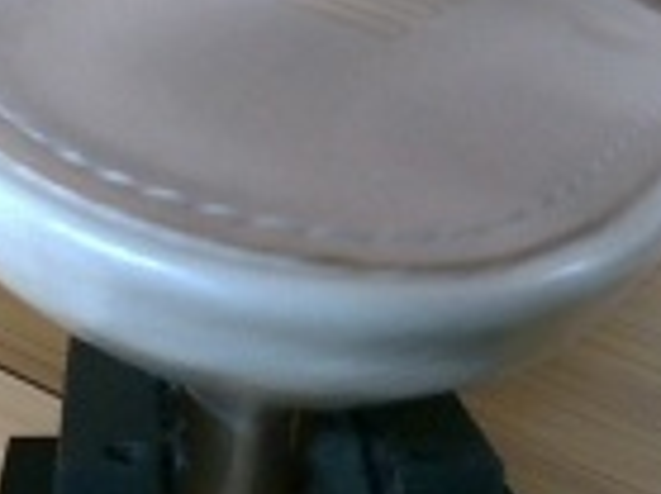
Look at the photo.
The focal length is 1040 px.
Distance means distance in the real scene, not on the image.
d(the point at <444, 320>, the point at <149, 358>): 2.2 cm.
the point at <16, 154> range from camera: 7.6 cm.
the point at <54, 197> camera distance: 7.4 cm.
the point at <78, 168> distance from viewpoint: 7.8 cm.
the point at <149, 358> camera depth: 7.9 cm.
